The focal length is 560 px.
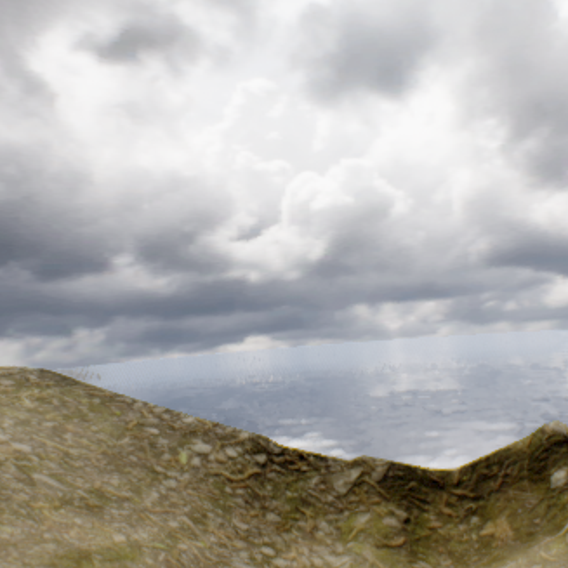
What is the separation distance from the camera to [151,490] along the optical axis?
25809 millimetres

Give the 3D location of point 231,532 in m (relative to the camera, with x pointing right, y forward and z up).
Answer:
(-2.30, 25.36, -10.76)

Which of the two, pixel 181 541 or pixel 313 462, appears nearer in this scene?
pixel 181 541

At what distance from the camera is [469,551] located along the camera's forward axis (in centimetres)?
2634

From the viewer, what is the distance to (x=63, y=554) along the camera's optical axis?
650 inches

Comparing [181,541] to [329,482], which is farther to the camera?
[329,482]

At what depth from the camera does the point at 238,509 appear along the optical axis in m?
27.4

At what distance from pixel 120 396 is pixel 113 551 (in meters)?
17.7

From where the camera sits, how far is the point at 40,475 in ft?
73.1

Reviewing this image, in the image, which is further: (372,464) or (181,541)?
(372,464)

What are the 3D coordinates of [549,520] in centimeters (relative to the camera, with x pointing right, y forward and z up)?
(1169, 2570, -1033)

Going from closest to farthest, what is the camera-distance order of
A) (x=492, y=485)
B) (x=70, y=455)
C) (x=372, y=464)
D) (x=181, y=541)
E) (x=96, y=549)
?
1. (x=96, y=549)
2. (x=181, y=541)
3. (x=70, y=455)
4. (x=492, y=485)
5. (x=372, y=464)

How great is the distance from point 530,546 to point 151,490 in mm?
16444

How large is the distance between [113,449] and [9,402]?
23.1ft

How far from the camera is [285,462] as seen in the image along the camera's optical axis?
31.8 metres

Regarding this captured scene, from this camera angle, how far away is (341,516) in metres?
28.6

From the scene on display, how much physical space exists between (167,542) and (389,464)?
46.5 feet

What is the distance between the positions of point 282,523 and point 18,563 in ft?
48.9

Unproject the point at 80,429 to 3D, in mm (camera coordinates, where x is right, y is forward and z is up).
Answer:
(-10605, 29662, -7518)

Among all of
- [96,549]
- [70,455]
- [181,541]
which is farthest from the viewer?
[70,455]

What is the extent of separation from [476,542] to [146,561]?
1560 cm

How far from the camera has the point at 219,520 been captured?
84.4 ft

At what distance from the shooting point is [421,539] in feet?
89.0
